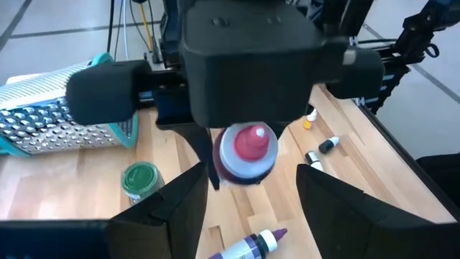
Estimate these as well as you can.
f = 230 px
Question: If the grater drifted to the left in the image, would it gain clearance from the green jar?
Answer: yes

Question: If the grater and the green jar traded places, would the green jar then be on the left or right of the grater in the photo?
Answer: left

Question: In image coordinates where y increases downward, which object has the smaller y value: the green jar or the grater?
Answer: the grater

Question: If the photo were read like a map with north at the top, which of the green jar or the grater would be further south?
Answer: the green jar

